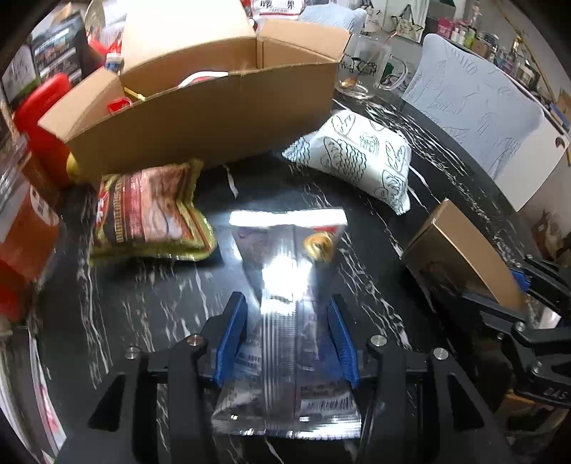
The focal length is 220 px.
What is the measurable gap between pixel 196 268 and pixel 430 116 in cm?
72.4

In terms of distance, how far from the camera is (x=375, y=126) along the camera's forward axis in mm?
153

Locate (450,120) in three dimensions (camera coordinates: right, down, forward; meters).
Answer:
(0.489, -0.357, 0.431)

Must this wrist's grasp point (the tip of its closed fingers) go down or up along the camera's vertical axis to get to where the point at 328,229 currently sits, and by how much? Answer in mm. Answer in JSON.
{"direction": "up", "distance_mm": 41}

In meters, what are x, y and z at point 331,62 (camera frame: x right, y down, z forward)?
(0.038, -0.148, 0.134)

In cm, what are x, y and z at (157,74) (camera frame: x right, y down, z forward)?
(-20.1, -26.5, 22.7)

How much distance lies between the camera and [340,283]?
135mm

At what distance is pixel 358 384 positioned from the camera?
0.198ft

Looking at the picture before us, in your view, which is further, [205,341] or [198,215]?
[198,215]

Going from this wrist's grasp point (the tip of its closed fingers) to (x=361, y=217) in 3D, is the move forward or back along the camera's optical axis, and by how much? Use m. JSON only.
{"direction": "forward", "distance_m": 0.030}

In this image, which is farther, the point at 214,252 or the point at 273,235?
the point at 214,252

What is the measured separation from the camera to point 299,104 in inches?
6.28

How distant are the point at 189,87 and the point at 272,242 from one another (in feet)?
0.382

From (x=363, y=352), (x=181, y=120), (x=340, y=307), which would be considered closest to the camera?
(x=363, y=352)

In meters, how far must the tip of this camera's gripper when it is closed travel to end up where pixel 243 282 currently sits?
0.027

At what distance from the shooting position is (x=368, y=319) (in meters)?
0.123

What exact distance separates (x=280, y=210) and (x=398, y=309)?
11.0cm

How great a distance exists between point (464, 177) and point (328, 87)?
0.206 metres

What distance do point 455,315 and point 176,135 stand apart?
0.228m

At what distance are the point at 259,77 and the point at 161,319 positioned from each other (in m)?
0.177

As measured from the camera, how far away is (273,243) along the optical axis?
113 mm

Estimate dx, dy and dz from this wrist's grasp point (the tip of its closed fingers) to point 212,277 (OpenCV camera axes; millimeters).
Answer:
(-46, -12, 4)

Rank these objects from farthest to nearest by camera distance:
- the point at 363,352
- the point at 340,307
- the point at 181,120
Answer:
the point at 181,120
the point at 340,307
the point at 363,352

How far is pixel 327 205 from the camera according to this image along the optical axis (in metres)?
0.166

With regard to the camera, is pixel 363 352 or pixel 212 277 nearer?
pixel 363 352

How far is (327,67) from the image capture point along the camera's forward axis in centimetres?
13.7

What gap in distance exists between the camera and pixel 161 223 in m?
0.118
